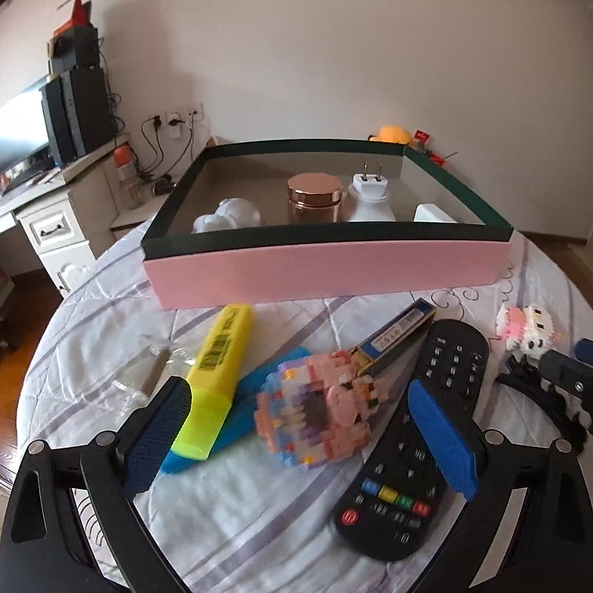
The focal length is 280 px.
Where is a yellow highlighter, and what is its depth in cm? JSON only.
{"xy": [212, 379], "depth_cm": 12.1}
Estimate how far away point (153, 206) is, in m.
0.93
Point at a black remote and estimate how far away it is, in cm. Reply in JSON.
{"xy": [384, 513], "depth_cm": 9.0}
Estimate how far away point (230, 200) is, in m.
0.20
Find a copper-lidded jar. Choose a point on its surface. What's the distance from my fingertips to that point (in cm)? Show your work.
Where the fingertips would meet: at (297, 373), depth ≈ 13.1 cm
Copper-lidded jar: at (316, 194), depth ≈ 20.1 cm
Forward = object depth - fingertip depth = 20.1 - 13.1 = 7.0 cm
Right of the fingertips ≈ 1.4 cm
Down from the fingertips ≈ -11.4 cm
Distance = √(forward² + right² + down²) = √(7.0² + 1.4² + (-11.4)²) = 13.5 cm
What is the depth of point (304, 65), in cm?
86.1
